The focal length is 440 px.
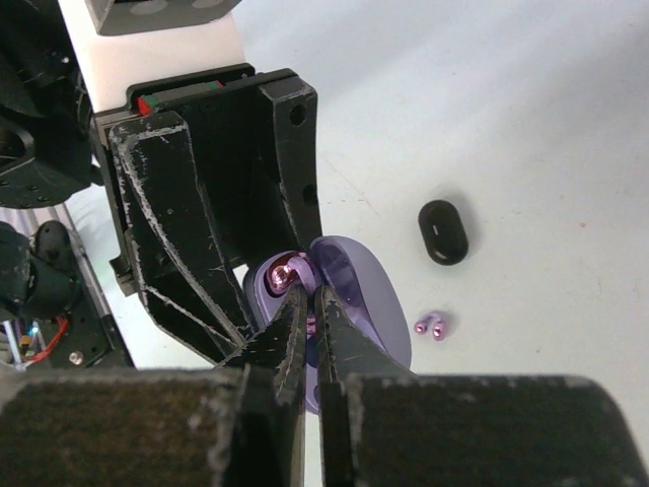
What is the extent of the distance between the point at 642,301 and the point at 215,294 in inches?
15.38

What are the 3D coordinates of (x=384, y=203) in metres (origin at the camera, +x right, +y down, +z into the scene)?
(0.063, -0.043, 0.465)

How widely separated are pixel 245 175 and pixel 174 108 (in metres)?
0.047

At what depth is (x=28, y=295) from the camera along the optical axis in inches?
17.46

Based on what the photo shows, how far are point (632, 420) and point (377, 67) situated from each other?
1.423 ft

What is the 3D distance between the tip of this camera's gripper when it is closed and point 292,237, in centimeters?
3.4

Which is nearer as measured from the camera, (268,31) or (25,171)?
(25,171)

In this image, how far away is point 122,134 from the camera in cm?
12.5

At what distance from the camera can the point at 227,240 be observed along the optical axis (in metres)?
0.199

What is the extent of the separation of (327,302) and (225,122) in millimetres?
79

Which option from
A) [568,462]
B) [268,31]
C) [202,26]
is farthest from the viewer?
[268,31]

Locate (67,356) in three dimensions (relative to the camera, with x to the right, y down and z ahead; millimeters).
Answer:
(-290, 127, 480)

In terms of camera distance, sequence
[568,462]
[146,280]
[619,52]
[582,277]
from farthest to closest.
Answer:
[619,52]
[582,277]
[146,280]
[568,462]

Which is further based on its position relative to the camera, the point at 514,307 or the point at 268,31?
the point at 268,31

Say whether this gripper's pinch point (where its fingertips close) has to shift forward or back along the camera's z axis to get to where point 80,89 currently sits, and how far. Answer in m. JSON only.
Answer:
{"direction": "forward", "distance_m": 0.051}

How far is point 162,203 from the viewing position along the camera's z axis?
14.0cm

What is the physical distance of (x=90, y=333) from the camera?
1.584ft

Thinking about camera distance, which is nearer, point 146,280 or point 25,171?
point 146,280

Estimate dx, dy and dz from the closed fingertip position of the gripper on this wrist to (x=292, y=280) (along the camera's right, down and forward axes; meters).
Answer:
(-0.007, -0.005, 0.005)

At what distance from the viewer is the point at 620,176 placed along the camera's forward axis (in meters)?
0.421

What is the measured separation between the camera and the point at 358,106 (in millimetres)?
511

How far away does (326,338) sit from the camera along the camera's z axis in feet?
0.316

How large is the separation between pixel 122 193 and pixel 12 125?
0.109 meters

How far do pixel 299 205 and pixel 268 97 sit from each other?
4.3 cm

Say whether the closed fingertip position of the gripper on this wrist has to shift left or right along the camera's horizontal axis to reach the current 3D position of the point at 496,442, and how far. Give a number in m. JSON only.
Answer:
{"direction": "right", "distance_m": 0.017}

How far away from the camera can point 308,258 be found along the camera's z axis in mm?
162

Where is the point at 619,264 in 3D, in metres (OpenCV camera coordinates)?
(0.265, 0.019, 0.396)
